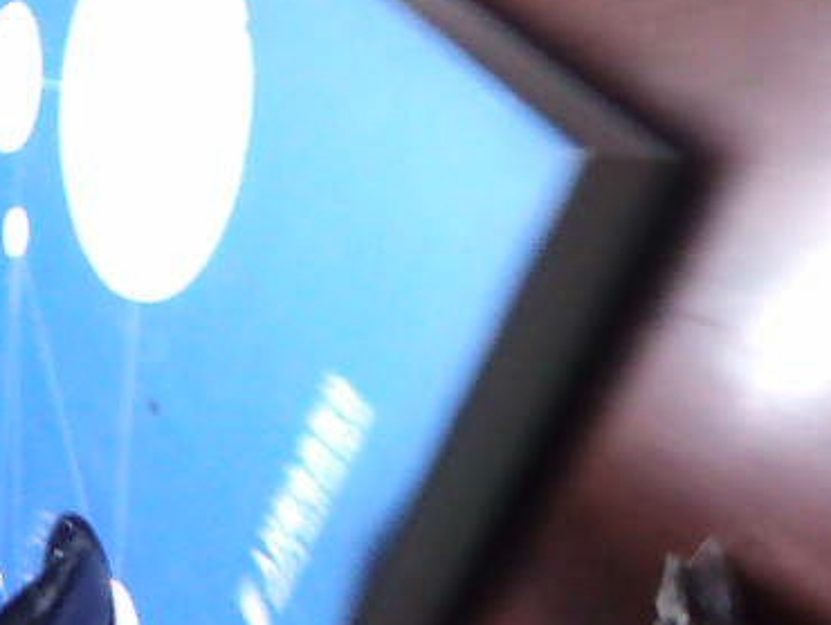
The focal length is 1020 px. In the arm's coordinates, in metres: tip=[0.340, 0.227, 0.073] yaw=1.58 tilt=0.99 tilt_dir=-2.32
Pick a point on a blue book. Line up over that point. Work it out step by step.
Blue book: at (236, 243)
Going straight down, the gripper lands at: (585, 524)
Gap right in the picture ~ -0.041 m
Gap up in the picture ~ 0.031 m
Picture right, in the arm's axes = (cos(yaw), sin(yaw)) = (cos(1.58), sin(1.58)) = (-0.009, 1.000)
Picture up, in the arm's axes = (-sin(yaw), cos(yaw)) = (-1.000, -0.009)
Move = gap right * picture right + gap up * picture up = -0.041 * (-0.009, 1.000) + 0.031 * (-1.000, -0.009) = (-0.031, -0.041) m
Target = tip + move = (0.340, 0.227) + (-0.031, -0.041) = (0.309, 0.186) m
Length of the move = sqrt((-0.031)**2 + (-0.041)**2) = 0.051 m
Lined up to begin with (within 0.02 m)? 0.051 >= 0.02, so no
